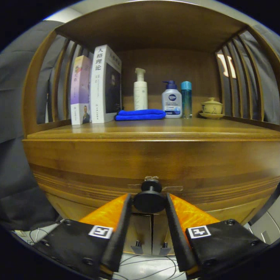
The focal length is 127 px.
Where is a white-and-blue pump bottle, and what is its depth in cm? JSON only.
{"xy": [172, 100], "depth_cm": 36.0}
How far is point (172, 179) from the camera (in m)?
0.164
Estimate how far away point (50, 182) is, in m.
0.190
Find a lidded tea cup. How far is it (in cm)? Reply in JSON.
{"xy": [212, 107], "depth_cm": 36.9}
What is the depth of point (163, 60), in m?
0.420
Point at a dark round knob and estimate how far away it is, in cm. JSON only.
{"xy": [149, 200], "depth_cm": 12.6}
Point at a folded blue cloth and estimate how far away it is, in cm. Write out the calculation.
Location: (140, 113)
Opposite edges: (115, 116), (165, 113)
Size in pixels = sqrt((165 - 115)^2 + (116 - 113)^2) = 50 px
True size ≈ 13.6 cm
Depth = focal length * true size / size in pixels = 127 * 13.6 / 50 = 34.5 cm
